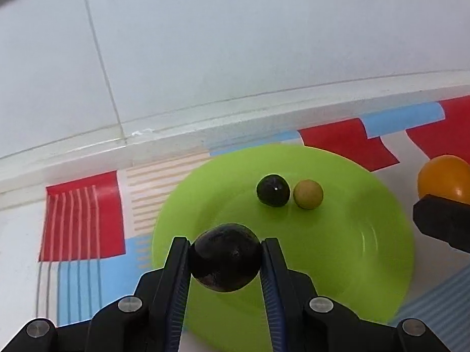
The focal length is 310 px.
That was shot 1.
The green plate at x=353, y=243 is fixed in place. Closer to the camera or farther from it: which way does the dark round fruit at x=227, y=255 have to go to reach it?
Farther.
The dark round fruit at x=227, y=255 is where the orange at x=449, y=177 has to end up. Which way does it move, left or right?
Left.
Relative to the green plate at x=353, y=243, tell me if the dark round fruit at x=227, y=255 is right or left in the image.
Left.
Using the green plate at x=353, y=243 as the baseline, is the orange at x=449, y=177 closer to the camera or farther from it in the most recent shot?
Closer.
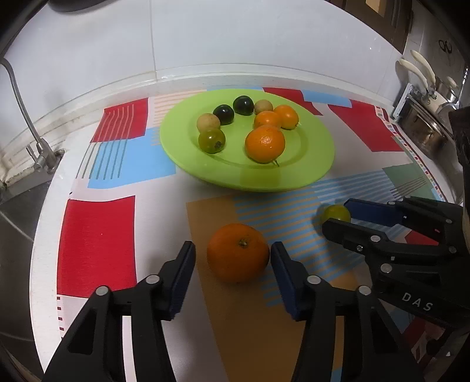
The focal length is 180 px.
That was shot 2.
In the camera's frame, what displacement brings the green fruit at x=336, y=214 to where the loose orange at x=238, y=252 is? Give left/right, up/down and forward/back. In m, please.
0.084 m left, 0.019 m down and 0.031 m back.
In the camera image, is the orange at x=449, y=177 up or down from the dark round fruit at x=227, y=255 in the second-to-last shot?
Up.
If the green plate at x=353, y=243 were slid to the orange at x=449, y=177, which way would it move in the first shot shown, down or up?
Up.
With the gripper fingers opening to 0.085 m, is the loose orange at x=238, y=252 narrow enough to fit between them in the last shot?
Yep.
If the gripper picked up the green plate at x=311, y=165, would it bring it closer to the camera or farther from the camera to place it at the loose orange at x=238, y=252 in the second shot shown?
Closer.
